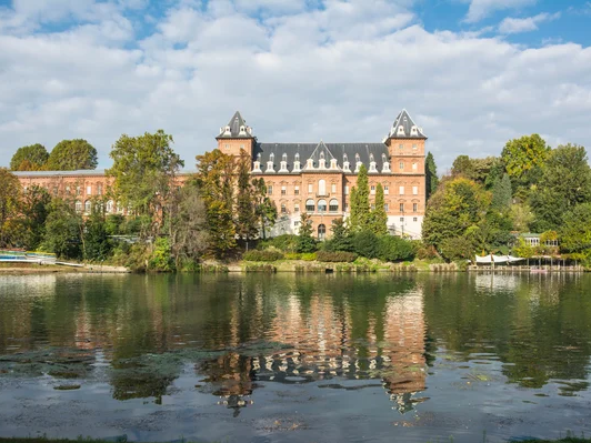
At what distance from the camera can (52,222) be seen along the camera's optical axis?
60429 millimetres

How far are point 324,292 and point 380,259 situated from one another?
84.6 ft

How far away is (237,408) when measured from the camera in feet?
42.0

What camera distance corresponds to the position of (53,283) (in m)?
43.0

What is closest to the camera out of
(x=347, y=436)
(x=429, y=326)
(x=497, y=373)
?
(x=347, y=436)

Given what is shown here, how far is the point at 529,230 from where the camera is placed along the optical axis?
7121cm

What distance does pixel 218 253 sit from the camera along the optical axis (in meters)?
62.2

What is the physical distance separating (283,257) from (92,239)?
814 inches

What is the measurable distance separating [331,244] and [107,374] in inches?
1916

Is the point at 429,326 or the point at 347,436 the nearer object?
the point at 347,436

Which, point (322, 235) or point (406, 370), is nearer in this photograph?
point (406, 370)

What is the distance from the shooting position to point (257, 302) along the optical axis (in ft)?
105

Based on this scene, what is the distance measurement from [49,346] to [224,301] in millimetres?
13852

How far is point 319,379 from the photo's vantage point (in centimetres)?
1527

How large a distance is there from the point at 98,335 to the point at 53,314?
6.56 meters

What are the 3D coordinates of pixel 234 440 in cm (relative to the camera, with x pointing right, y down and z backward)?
(-119, 429, -1091)

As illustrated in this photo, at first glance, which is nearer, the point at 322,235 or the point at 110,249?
the point at 110,249

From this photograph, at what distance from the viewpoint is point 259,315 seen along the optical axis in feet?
88.1

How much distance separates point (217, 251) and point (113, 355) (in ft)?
145

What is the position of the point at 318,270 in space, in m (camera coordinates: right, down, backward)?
(2.45, 5.25, -59.62)

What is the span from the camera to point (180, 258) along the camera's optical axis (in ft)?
189

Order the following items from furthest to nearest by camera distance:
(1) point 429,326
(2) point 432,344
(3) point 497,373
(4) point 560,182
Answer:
(4) point 560,182
(1) point 429,326
(2) point 432,344
(3) point 497,373

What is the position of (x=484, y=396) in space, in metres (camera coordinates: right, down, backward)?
(4.70, 4.36, -13.72)
